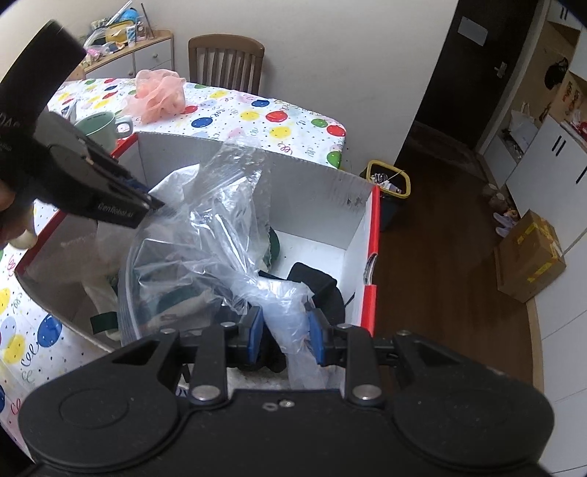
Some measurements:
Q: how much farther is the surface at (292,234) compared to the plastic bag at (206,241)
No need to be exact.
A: The gap is 16 cm.
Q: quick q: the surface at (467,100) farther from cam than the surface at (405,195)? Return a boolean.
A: true
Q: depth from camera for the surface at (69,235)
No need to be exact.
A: I'd estimate 20 cm.
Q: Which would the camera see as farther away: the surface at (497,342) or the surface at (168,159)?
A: The surface at (497,342), I'd say.
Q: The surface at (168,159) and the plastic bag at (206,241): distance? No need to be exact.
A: It's about 17 cm.
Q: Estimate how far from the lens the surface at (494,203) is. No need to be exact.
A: 175 cm or so.
